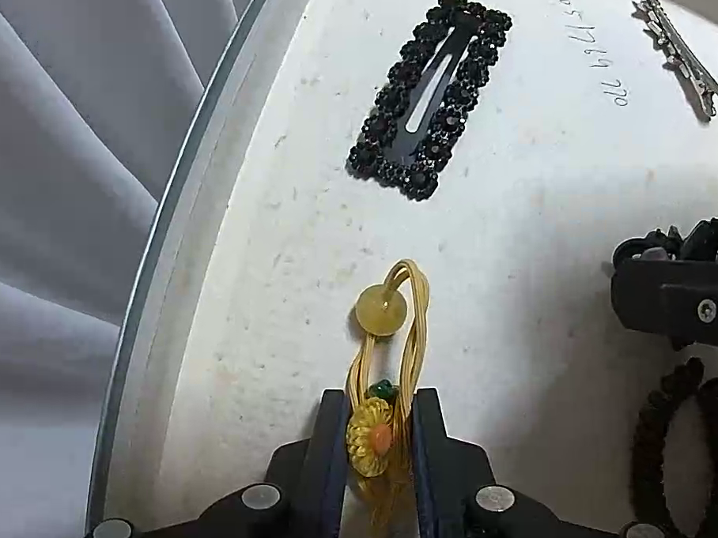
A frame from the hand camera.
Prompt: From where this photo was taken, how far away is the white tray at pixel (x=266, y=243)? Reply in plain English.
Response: Around 142 mm.

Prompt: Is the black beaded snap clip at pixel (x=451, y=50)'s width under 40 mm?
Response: Yep.

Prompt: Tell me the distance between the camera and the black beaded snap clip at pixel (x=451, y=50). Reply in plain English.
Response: It's 152 mm away.

